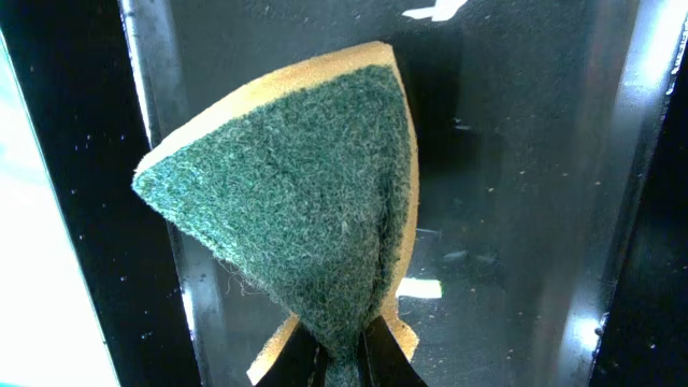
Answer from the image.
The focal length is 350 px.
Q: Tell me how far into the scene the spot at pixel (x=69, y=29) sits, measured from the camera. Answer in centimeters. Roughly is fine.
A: About 10 cm.
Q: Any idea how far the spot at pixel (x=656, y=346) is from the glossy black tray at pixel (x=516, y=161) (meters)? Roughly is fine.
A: Around 0.07 m, point to point.
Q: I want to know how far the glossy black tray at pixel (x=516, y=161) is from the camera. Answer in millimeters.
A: Approximately 115 mm.
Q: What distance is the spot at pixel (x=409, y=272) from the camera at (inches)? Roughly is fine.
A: That's 5 in.
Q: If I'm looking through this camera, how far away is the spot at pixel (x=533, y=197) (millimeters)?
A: Around 118 mm.
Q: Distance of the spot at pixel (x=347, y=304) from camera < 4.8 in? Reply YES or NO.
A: YES
